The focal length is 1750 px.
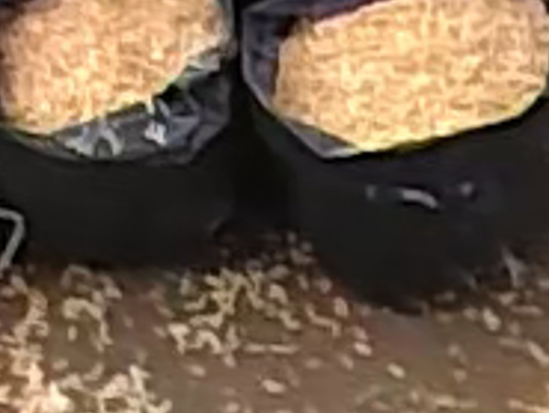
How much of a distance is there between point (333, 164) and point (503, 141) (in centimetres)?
7.6

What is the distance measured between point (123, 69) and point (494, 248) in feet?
0.65

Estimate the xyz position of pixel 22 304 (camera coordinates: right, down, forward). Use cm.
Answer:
(-12.2, 4.8, 84.7)

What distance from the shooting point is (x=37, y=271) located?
85.6cm

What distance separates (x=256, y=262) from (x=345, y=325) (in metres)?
0.06

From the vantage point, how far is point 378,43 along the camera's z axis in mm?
872

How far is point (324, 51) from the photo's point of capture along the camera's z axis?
2.865 ft

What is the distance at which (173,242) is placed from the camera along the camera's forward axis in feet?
2.85

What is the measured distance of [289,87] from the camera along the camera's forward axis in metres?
0.87

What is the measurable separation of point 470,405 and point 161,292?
0.16 meters

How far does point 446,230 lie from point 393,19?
0.11 m

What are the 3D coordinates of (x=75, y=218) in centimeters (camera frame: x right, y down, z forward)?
(-9.7, 0.6, 84.9)

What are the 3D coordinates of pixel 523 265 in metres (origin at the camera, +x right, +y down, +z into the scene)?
(0.122, 0.029, 0.877)

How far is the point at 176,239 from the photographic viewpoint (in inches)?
34.22

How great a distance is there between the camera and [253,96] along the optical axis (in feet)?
2.65

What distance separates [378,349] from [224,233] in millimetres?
94

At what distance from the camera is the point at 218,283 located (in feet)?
2.84

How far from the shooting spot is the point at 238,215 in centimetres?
86.2
